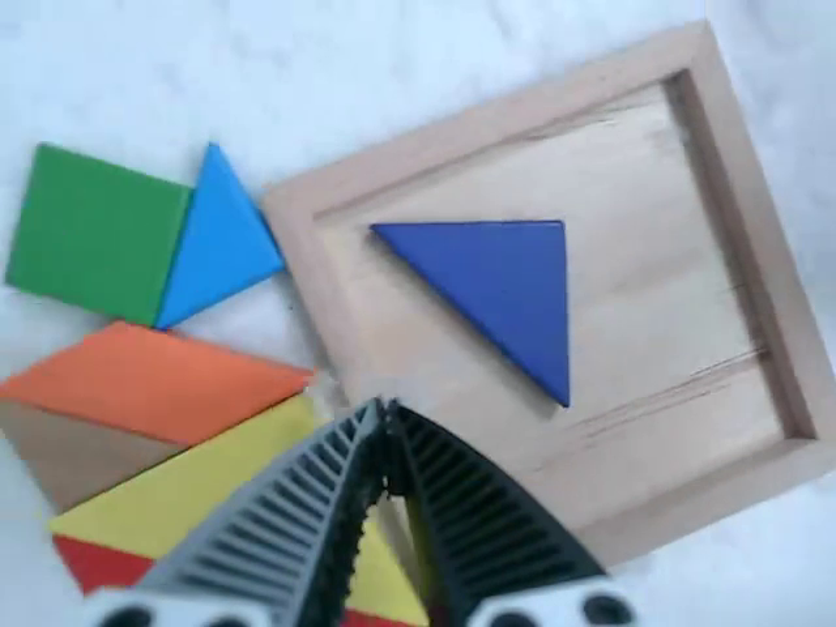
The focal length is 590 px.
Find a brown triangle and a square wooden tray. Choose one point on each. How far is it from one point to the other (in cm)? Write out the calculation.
Brown triangle: pixel (65, 451), depth ≈ 14.3 cm
Square wooden tray: pixel (497, 124), depth ≈ 15.2 cm
Gap across the image ≈ 13.3 cm
Depth gap = 15.2 − 14.3 = 0.9 cm
Total distance = √(gap across the image² + depth gap²) = √(13.3² + 0.9²) = 13.3 cm
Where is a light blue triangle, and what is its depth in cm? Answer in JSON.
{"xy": [222, 242], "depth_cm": 14.1}
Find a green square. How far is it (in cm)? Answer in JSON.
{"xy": [93, 229], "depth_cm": 13.9}
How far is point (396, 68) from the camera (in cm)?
15.2
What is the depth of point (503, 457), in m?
0.16
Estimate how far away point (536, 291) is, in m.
0.15
